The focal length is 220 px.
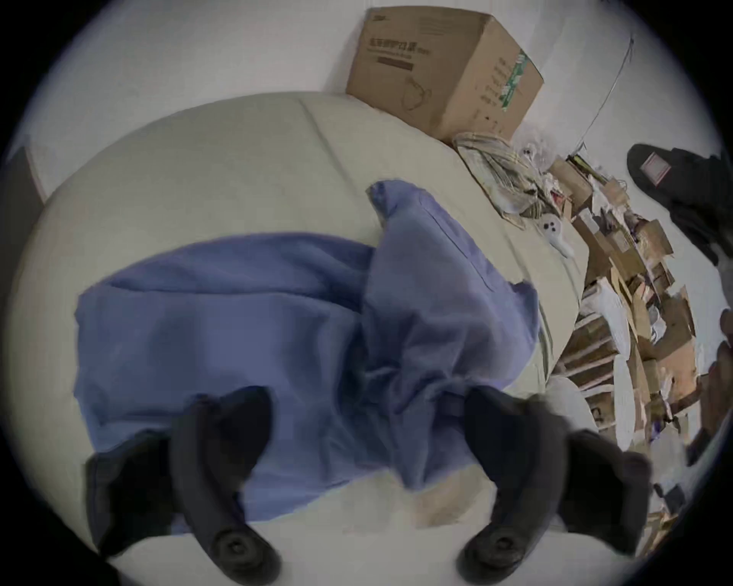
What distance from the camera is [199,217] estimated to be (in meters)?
0.189

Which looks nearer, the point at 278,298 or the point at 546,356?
the point at 278,298

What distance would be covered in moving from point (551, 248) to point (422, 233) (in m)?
0.454

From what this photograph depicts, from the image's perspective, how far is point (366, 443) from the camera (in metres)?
0.122

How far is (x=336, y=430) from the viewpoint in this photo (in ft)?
0.410

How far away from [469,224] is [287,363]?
0.310m

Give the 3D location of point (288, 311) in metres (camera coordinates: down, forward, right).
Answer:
(0.013, 0.153, -0.057)

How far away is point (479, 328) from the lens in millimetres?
125

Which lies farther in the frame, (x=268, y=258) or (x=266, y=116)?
(x=266, y=116)

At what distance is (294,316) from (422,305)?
0.090 metres

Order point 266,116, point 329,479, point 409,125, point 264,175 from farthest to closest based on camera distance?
point 409,125 > point 266,116 > point 264,175 > point 329,479

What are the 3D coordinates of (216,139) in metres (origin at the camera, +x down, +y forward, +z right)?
(-0.303, 0.286, -0.295)

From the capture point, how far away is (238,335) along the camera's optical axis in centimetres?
13.7

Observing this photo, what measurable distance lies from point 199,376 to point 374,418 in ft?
0.412

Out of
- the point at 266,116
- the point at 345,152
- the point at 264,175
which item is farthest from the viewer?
the point at 266,116

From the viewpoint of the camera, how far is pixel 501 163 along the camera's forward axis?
1.473 feet

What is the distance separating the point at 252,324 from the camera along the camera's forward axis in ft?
0.470

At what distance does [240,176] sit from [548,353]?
1.564ft

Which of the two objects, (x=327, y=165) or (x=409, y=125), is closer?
(x=327, y=165)

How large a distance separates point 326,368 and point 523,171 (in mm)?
666

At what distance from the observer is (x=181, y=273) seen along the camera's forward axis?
14.0 centimetres

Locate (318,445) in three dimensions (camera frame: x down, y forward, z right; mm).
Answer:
(99, 118, -31)

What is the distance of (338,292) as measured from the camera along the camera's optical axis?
0.175 metres
